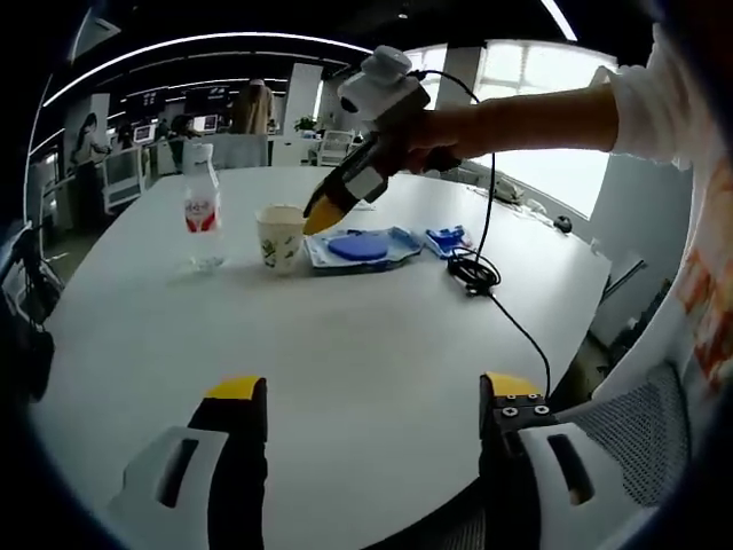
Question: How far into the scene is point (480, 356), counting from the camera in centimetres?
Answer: 25.6cm

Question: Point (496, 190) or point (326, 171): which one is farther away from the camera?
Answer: Point (496, 190)

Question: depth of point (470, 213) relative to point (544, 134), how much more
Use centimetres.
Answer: 68.4cm

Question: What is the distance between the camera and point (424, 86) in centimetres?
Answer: 287.4cm

